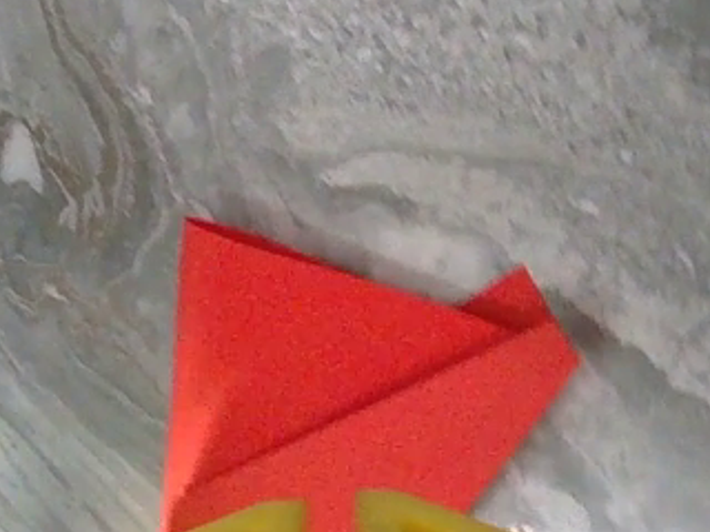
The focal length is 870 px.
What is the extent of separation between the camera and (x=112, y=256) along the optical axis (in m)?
0.206

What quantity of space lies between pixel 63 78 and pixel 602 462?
0.509ft

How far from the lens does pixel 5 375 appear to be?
0.246m

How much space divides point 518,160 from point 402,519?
0.219 ft

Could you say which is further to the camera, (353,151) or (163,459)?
(163,459)

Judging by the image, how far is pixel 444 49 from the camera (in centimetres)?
13.9

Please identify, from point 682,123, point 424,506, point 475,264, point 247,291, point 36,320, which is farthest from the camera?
point 36,320

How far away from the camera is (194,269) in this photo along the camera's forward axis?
0.181 m

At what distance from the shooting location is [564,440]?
13.4cm

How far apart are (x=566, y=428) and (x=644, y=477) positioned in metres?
0.013

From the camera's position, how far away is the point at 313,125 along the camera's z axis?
0.523ft

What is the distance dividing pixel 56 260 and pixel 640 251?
154 mm

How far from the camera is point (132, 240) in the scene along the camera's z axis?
200 mm

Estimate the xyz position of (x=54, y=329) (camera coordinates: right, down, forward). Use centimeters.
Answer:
(-7.9, 1.7, 22.7)

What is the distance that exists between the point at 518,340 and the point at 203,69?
0.288ft

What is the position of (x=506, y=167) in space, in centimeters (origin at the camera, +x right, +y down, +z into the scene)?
(2.3, -1.5, 13.5)

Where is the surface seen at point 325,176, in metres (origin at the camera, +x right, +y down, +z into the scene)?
(-0.006, -0.017, 0.159)

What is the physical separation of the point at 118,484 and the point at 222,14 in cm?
11.8

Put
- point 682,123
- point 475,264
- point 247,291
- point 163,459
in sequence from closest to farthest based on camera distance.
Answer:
point 682,123
point 475,264
point 247,291
point 163,459

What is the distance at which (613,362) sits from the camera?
0.128 meters

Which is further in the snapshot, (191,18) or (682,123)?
(191,18)

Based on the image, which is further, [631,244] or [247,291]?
[247,291]

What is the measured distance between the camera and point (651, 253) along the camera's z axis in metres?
0.122
